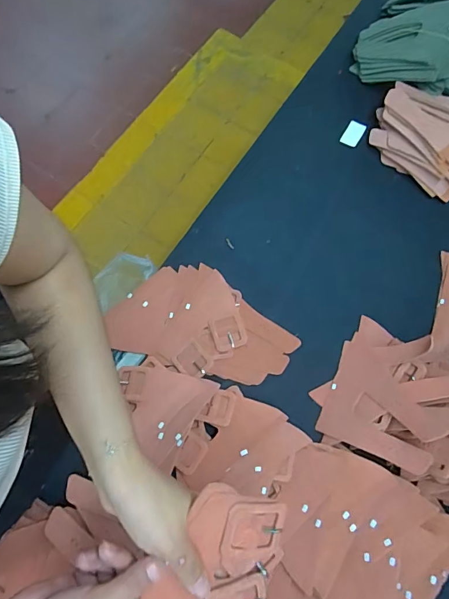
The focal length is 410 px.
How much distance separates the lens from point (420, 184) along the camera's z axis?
677 millimetres

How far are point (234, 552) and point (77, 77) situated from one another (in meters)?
1.866

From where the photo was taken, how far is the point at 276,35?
5.628ft

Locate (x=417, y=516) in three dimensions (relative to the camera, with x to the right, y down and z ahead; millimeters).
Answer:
(228, 254, 492)

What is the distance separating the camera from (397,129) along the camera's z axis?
2.137ft

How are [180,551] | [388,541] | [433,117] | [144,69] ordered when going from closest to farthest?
[180,551] → [388,541] → [433,117] → [144,69]

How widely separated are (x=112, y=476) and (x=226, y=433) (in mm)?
243

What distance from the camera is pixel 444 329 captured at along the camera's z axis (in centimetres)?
60.8

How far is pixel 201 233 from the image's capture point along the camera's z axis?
0.656 meters

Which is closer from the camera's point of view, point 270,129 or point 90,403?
point 90,403

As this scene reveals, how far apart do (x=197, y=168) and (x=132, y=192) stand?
26.5 centimetres

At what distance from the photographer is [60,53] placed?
1.689 m

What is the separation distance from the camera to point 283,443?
0.551m

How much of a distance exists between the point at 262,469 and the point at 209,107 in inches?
57.29

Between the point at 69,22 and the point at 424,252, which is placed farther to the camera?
the point at 69,22

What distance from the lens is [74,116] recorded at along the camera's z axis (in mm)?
1666

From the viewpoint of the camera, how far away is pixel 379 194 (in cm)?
68.4

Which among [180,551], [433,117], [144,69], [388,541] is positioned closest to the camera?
[180,551]

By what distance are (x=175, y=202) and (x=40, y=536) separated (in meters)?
1.225

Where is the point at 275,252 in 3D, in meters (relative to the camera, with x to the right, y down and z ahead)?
(0.083, -0.078, 0.661)

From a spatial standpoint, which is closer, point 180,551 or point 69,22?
point 180,551

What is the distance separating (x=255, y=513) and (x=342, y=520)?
214 mm

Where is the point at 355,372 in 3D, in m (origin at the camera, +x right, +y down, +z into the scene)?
(0.185, 0.102, 0.578)
